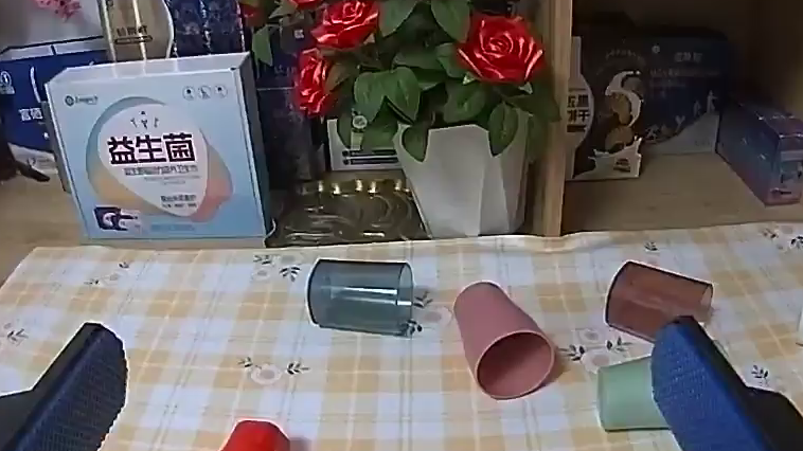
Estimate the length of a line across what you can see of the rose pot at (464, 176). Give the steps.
Physical size: about 13.8 cm
Edges: (409, 187), (527, 175)
Apparent size = sqrt((527 - 409)^2 + (187 - 175)^2) = 119 px
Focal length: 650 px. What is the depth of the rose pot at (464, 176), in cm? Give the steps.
Distance = focal length * physical size / apparent size = 650 * 13.8 / 119 = 75.4 cm
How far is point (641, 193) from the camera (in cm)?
89.6
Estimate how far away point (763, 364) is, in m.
0.522
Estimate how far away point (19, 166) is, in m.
1.053
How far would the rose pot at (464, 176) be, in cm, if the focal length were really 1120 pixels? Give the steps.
Distance = focal length * physical size / apparent size = 1120 * 13.8 / 119 = 129.9 cm
